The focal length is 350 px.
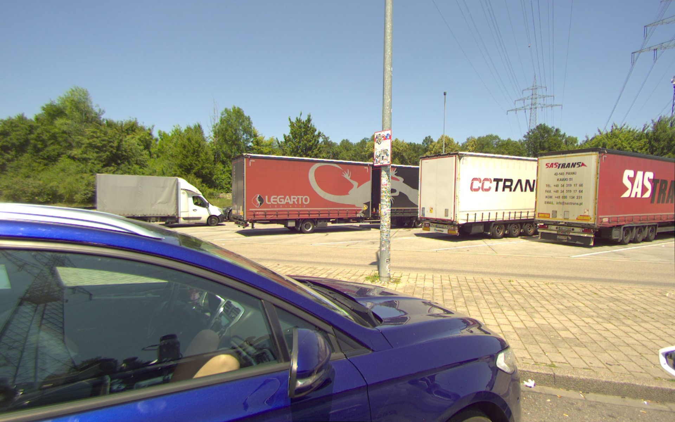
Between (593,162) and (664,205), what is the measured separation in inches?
292

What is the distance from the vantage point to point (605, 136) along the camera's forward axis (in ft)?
126

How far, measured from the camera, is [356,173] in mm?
20606

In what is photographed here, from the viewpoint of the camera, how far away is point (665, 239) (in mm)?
16652

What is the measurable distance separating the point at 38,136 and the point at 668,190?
5530cm

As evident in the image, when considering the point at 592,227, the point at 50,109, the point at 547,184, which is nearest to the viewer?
the point at 547,184

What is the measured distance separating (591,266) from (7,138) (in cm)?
5135

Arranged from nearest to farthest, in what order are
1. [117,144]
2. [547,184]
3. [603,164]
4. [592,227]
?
[603,164] → [547,184] → [592,227] → [117,144]

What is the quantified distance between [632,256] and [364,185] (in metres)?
12.9

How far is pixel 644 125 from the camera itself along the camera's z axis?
118 ft

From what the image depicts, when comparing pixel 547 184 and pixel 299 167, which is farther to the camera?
pixel 299 167

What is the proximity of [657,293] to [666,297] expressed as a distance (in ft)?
1.29

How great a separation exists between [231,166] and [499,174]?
46.4ft

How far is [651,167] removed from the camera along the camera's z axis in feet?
55.5

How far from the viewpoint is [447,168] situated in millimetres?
16104

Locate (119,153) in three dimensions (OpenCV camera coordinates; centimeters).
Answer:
(-2371, -617, 3726)

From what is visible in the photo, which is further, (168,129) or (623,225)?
(168,129)

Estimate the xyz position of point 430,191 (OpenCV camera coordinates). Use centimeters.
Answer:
(447, -105, 1712)

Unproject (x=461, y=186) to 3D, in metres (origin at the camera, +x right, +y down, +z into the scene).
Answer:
(5.59, -1.18, 16.00)

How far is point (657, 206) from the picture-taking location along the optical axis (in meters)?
17.5

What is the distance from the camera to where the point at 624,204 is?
1569 cm

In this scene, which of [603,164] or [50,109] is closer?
[603,164]

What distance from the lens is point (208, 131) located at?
4577 centimetres
